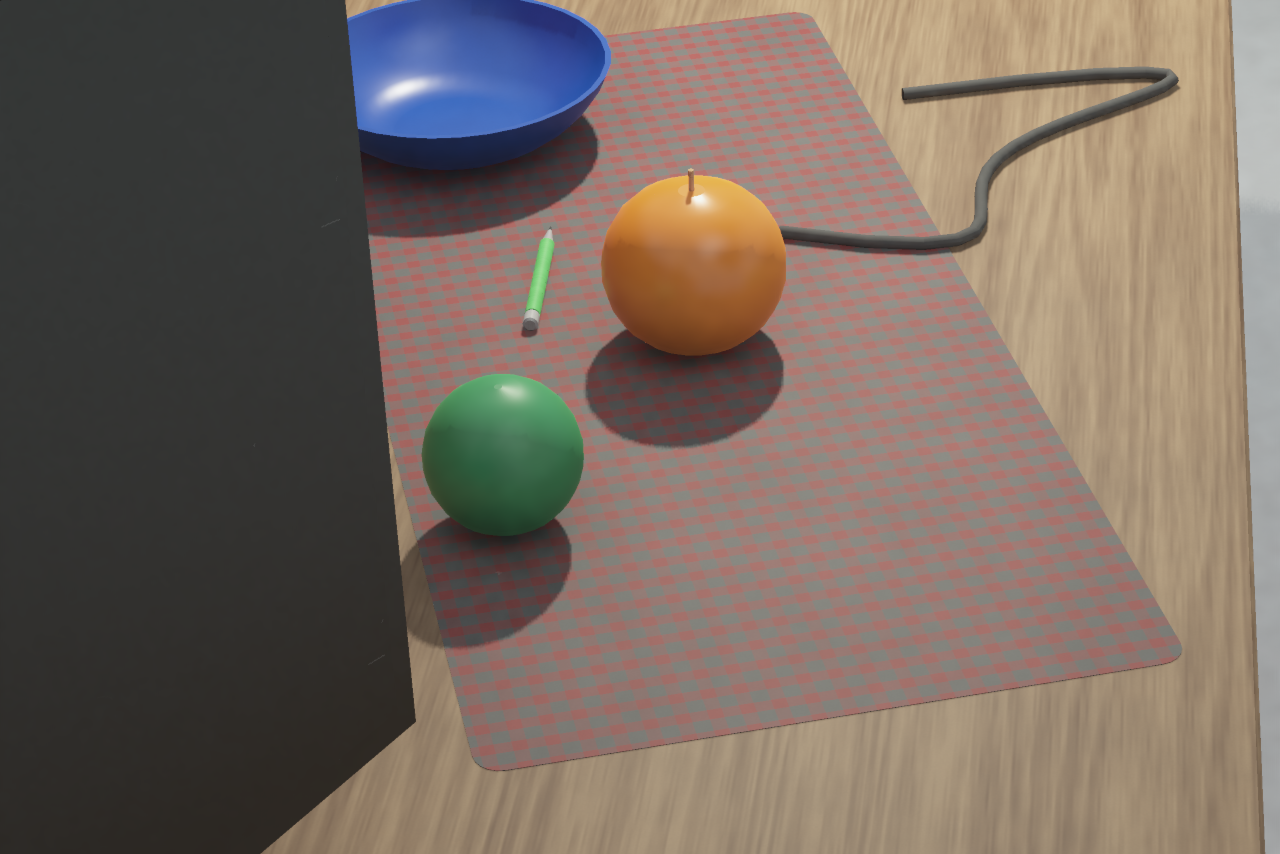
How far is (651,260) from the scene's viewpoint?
1.344 metres

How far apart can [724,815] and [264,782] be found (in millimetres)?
222

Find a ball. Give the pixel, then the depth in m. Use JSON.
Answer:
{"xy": [502, 455], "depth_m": 1.234}

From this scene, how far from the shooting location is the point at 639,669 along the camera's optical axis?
3.935 feet

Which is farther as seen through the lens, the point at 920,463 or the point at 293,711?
the point at 920,463

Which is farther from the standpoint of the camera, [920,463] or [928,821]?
[920,463]

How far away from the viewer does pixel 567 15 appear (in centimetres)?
159.4

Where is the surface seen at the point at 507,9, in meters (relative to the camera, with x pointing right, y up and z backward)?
(-0.069, 0.219, -1.613)

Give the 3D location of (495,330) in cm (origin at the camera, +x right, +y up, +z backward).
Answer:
(-6.6, 4.4, -141.3)

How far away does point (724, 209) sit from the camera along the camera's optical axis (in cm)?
135.0

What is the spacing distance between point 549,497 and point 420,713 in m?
0.114

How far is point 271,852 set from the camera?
1118mm

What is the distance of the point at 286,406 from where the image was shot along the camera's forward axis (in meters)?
0.915

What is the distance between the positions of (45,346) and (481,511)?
0.439 meters

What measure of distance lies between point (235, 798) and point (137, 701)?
69 mm

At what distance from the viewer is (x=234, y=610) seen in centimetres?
92.4

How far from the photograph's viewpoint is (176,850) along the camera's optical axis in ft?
3.070

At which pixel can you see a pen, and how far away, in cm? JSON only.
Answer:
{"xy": [539, 282], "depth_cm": 143.4}

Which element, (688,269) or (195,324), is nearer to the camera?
(195,324)
